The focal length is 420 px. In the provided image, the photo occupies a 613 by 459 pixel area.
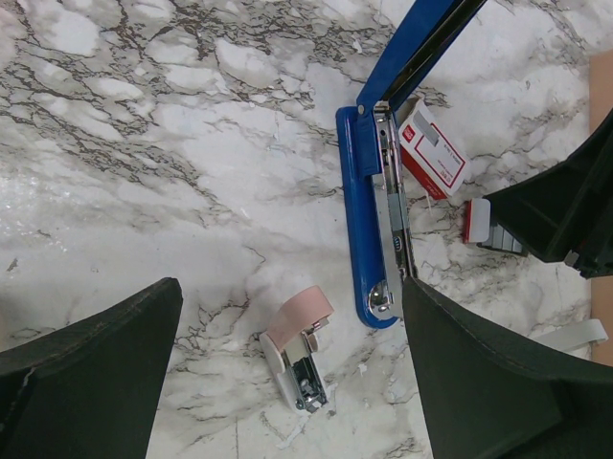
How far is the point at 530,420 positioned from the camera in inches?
2.52

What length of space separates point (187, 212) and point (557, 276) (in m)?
0.354

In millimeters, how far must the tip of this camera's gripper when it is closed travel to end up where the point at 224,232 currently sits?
104

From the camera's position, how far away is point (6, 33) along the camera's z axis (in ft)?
0.635

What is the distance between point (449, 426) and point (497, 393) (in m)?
0.031

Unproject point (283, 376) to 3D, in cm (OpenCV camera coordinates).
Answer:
(-1.4, 9.0, 25.1)

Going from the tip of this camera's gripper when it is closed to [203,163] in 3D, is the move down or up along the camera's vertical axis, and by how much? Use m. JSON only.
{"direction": "up", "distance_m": 0.058}

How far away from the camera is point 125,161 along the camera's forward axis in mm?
218

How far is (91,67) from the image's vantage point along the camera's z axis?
21.0 centimetres

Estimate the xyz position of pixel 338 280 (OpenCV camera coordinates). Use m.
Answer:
(0.022, 0.034, 0.279)

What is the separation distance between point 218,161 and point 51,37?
99mm

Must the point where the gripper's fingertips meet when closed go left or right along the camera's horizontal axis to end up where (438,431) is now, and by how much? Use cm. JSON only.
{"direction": "right", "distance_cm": 4.1}

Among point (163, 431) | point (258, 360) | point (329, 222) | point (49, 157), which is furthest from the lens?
point (329, 222)

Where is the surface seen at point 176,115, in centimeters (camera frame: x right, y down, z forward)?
(-7.1, -6.3, 22.9)

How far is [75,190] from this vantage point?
0.207 metres

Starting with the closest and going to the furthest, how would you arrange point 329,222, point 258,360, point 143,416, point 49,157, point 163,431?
1. point 143,416
2. point 49,157
3. point 163,431
4. point 258,360
5. point 329,222

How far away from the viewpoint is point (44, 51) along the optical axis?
20.0cm

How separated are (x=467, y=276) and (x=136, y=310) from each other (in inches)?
11.35

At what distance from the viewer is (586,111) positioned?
1.358 feet

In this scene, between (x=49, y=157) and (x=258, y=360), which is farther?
(x=258, y=360)

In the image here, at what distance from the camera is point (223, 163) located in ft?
0.794

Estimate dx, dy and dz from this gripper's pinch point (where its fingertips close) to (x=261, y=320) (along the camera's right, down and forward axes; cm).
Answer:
(-2.1, 3.5, 10.5)

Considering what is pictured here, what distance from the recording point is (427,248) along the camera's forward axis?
0.316 metres

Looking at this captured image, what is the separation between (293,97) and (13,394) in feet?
0.753

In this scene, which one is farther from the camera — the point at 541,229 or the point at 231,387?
the point at 541,229

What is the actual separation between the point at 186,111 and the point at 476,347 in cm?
20.0

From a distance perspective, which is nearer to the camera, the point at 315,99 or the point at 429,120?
the point at 315,99
